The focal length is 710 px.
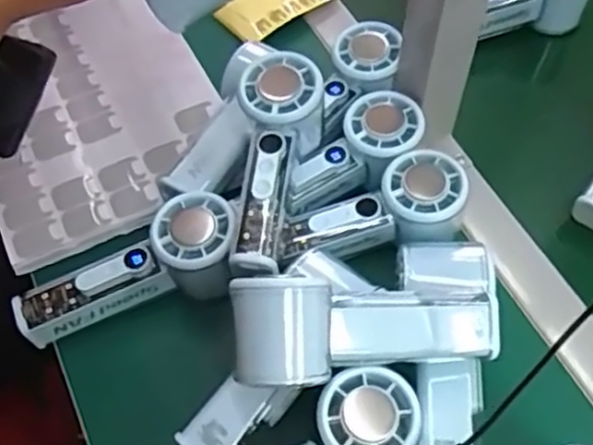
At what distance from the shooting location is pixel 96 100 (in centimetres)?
59.5

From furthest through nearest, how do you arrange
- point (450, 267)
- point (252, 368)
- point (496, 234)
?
point (496, 234)
point (450, 267)
point (252, 368)

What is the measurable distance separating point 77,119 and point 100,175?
0.066 m

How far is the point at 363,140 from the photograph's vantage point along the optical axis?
506 millimetres

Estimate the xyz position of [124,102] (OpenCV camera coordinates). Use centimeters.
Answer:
(-14.5, -10.0, 59.5)

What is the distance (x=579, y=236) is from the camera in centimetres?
82.8

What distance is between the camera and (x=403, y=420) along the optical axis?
392 millimetres

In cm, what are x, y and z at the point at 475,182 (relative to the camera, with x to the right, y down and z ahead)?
(13.7, -3.1, 54.4)

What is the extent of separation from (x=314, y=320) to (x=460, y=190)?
0.151 m

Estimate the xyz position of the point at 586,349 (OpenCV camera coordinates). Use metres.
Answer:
(0.192, 0.084, 0.472)

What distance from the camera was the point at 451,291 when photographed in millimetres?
431

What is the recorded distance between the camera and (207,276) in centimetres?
45.7

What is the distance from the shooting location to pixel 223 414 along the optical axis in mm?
422

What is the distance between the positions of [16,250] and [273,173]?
204mm

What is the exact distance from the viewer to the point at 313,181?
0.507 meters

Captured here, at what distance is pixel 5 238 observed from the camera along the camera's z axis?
1.706 ft

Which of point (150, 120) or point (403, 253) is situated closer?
point (403, 253)

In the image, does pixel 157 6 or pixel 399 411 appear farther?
pixel 157 6

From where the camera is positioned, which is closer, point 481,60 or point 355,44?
point 355,44

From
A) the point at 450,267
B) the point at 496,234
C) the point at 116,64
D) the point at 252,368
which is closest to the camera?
the point at 252,368

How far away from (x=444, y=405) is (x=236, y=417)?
132 millimetres

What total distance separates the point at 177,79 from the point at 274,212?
210 mm

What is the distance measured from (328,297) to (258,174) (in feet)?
0.337
